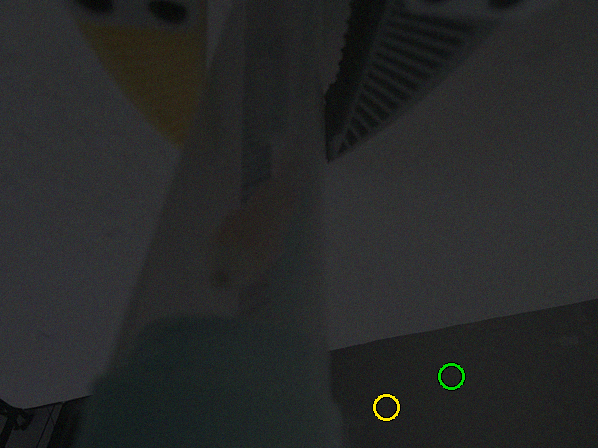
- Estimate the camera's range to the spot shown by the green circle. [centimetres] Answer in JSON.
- {"result_cm": 67.2}
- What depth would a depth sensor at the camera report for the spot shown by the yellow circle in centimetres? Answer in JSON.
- {"result_cm": 68.9}
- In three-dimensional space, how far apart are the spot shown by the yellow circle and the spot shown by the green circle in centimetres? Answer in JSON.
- {"result_cm": 11.6}
